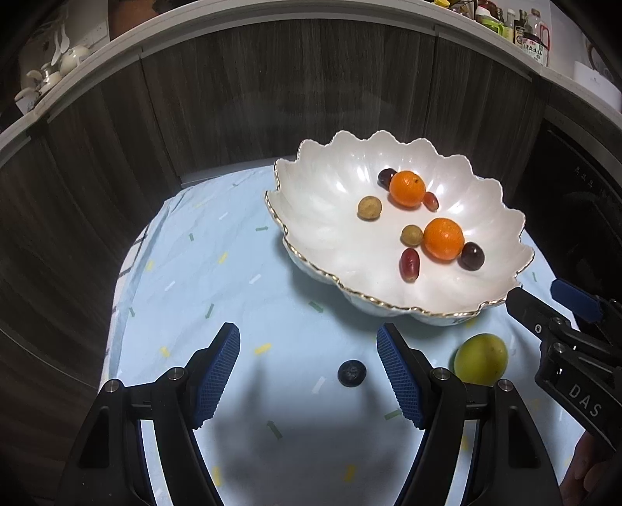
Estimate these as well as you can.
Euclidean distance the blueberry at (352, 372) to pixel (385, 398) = 4 centimetres
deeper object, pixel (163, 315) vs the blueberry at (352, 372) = Pixel (163, 315)
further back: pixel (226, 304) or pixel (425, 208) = Pixel (425, 208)
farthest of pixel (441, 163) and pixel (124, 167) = Pixel (124, 167)
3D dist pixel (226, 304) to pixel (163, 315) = 7 centimetres
